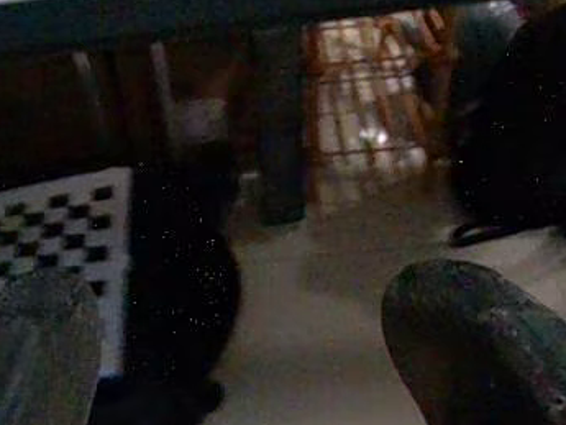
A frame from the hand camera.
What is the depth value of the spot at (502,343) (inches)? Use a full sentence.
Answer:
The distance between the lens and the spot at (502,343) is 3.0 inches.
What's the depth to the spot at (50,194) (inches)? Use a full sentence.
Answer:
The spot at (50,194) has a depth from the camera of 36.4 inches.
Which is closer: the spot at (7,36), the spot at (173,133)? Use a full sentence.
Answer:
In this photo, of the spot at (7,36) and the spot at (173,133), the one closer to the camera is the spot at (7,36).
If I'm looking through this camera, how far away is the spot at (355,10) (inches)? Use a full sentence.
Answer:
From where the picture was taken, the spot at (355,10) is about 9.3 inches away.
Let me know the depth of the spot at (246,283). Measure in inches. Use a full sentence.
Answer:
Along the camera's viewing axis, the spot at (246,283) is 41.9 inches out.
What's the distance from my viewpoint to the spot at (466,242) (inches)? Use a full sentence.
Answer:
From the lens, the spot at (466,242) is about 42.8 inches away.
